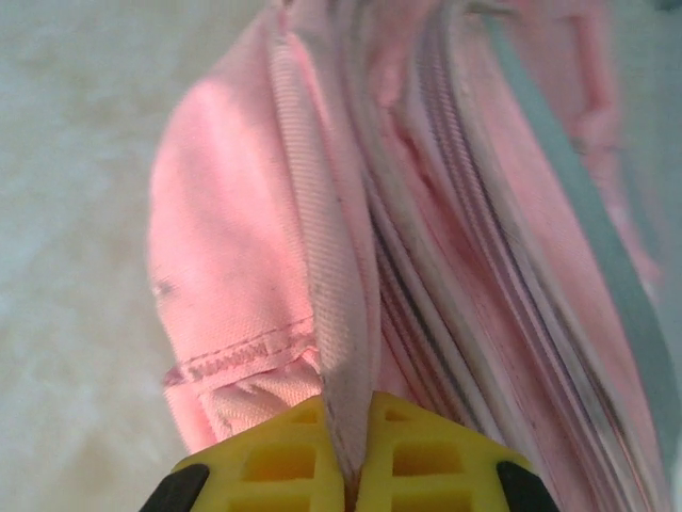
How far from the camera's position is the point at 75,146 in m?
0.187

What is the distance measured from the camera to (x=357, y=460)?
65mm

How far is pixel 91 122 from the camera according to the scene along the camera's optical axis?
19.1 cm

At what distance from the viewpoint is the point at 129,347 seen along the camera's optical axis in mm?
193

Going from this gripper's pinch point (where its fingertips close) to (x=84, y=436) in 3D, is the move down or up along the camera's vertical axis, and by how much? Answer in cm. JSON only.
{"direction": "down", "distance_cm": 4.2}

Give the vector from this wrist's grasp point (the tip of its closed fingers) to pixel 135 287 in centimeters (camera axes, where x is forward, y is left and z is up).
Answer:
(10.3, 9.7, 2.3)

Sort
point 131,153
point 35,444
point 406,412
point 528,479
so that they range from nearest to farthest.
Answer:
point 528,479 < point 406,412 < point 35,444 < point 131,153

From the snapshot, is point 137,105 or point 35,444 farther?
point 137,105

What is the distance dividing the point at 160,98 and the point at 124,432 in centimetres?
16.1

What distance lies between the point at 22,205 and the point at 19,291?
0.036 metres

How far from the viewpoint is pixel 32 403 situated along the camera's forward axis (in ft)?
0.566

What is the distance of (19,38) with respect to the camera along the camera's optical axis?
0.179 m

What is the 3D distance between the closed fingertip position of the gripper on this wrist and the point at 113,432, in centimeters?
14.6

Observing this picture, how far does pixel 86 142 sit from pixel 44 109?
2.0cm

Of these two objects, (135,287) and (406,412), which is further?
(135,287)

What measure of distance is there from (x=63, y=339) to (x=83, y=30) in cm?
14.2

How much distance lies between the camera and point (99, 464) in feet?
0.602

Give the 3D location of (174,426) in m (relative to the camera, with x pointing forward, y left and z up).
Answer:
(0.201, 0.080, -0.080)

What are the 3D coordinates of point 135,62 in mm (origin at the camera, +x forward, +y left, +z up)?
(203, 101, 97)

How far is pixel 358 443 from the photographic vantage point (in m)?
0.069

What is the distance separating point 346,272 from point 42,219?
0.527ft

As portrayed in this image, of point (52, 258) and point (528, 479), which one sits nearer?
point (528, 479)

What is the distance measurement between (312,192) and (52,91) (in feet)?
0.531

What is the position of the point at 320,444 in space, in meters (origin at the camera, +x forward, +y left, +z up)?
(0.070, 0.004, -0.031)

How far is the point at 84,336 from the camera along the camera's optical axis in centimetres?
18.4

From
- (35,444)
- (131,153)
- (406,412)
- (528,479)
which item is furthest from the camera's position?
(131,153)

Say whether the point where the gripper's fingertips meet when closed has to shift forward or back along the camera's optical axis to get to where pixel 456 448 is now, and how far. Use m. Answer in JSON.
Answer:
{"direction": "back", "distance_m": 0.025}
